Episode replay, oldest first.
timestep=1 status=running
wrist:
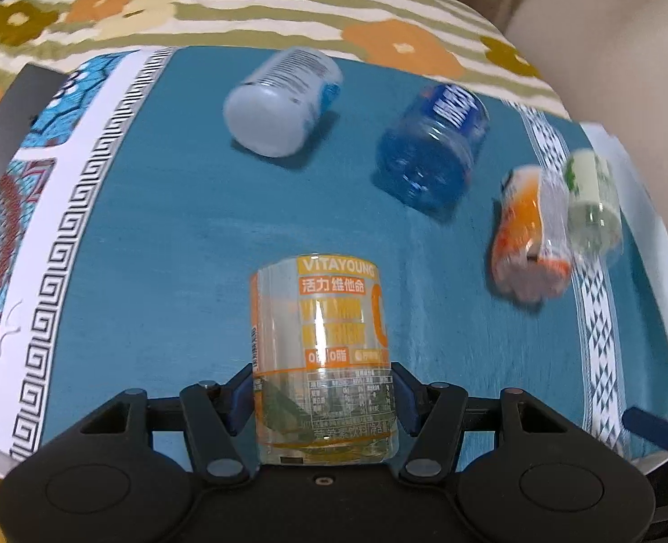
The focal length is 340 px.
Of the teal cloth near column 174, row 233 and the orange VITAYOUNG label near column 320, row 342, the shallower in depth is the orange VITAYOUNG label.
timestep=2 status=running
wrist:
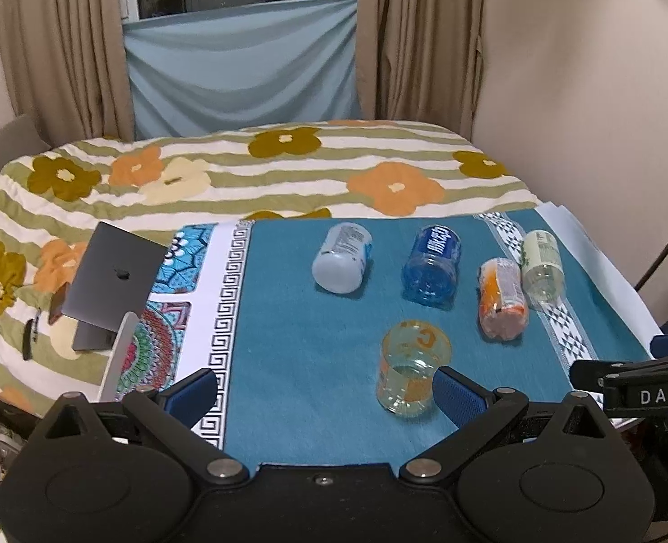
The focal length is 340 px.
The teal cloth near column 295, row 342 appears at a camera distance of 14.2 inches.
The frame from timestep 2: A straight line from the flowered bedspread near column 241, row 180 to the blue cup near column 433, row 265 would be 30.6 inches long.
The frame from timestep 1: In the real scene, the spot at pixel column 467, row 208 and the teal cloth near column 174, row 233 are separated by 8.3 inches, point to point.
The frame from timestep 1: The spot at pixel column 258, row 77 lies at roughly 7.2 inches from the camera.
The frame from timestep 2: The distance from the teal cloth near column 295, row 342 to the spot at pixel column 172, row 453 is 11.9 inches.
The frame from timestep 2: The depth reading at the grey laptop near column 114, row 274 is 23.8 inches.
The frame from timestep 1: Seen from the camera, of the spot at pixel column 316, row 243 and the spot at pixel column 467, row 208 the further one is the spot at pixel column 467, row 208.
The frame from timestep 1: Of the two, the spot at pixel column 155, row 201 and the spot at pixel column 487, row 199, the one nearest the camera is the spot at pixel column 155, row 201.
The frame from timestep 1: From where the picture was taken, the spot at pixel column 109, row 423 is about 2.8 inches away.
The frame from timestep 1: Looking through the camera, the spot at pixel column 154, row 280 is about 7.2 inches away.
